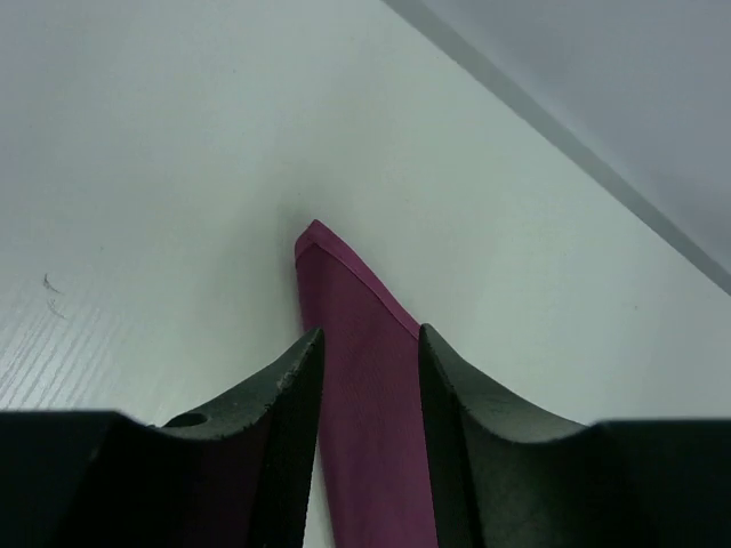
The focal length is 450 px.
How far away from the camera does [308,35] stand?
23.9 centimetres

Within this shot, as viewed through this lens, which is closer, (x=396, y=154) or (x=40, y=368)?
(x=40, y=368)

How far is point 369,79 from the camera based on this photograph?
0.833 ft

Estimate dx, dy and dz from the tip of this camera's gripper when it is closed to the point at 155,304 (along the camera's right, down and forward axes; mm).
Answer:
(-94, -6, 49)

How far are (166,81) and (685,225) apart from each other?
0.39m

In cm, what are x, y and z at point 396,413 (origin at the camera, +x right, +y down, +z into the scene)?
(1.4, 7.6, 24.6)

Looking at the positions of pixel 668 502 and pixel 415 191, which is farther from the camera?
pixel 415 191

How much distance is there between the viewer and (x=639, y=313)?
34.4 cm

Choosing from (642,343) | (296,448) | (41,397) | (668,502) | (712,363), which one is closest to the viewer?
(668,502)

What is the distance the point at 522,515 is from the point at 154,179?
20.2 cm

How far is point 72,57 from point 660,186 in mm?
379

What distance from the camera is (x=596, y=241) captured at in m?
0.33

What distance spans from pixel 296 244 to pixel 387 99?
0.337ft

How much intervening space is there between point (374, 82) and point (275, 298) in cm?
13.5

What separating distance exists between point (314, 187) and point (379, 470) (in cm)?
15.5

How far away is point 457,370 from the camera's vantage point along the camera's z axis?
0.10 m

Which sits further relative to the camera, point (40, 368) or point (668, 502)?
point (40, 368)

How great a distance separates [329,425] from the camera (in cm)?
22.9

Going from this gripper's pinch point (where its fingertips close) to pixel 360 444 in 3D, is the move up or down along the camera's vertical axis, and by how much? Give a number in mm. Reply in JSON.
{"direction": "down", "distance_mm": 70}

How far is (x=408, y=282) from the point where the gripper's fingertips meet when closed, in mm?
110

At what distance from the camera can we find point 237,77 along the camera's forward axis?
0.725 ft

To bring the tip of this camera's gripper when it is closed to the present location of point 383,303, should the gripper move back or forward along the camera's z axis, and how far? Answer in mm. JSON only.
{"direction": "forward", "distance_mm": 97}

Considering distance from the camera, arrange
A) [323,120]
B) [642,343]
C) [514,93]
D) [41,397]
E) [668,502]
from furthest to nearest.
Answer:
[642,343]
[514,93]
[323,120]
[41,397]
[668,502]

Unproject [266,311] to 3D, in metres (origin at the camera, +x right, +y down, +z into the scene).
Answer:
(-0.051, 0.017, 0.219)

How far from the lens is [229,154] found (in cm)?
21.7

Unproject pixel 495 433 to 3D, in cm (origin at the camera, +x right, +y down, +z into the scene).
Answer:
(1.8, 2.3, 6.4)

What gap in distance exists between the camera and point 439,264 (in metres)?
0.27
